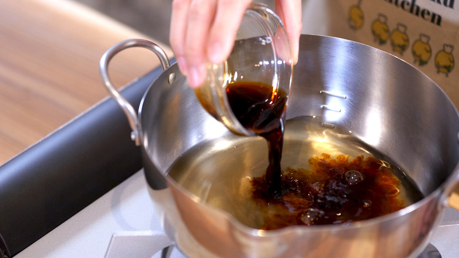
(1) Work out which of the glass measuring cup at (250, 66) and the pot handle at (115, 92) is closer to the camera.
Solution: The pot handle.
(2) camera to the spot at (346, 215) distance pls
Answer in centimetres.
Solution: Approx. 51.2 centimetres.
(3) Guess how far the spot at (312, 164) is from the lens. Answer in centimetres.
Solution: Approx. 56.5 centimetres.
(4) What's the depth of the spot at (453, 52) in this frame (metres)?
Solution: Approx. 0.654 metres.
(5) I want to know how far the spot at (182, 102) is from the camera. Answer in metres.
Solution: Approx. 0.570 metres.
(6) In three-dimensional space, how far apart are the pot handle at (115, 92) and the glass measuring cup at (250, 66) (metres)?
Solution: Approx. 0.138 metres.
